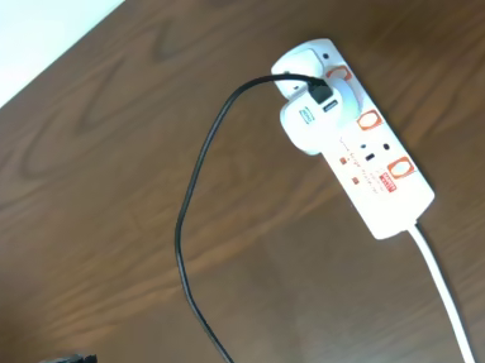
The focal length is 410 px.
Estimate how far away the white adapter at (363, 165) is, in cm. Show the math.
Actual span ≈ 20.4 cm
Opposite edges: (286, 54), (407, 229)
Span in the image = √((407 − 286)² + (229 − 54)²) = 213 px
Depth = focal length × actual span ÷ span in the image = 410 × 20.4 ÷ 213 = 39.3 cm
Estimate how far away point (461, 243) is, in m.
0.371
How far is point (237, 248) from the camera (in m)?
0.439
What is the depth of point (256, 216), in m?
0.435
